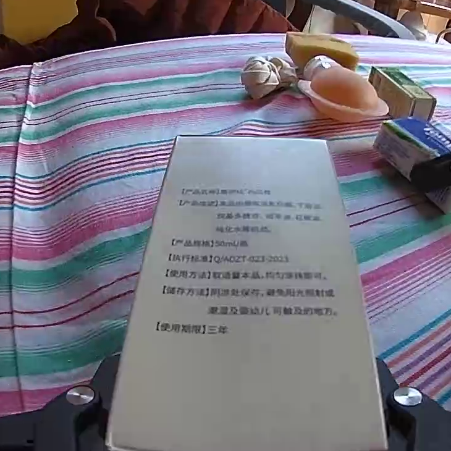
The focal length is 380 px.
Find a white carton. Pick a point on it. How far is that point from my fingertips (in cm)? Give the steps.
Where the fingertips would meet: at (241, 320), depth ≈ 13.1 cm
White carton: at (244, 284), depth ≈ 8.6 cm
Ahead = object depth - fingertip depth = 8.6 - 13.1 = -4.5 cm
Right of the fingertips ≈ 0.1 cm
Down from the fingertips ≈ -2.0 cm
Total distance = √(ahead² + right² + down²) = √((-4.5)² + 0.1² + (-2.0)²) = 4.9 cm
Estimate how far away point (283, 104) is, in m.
0.299
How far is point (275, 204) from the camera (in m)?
0.102
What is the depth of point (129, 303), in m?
0.151
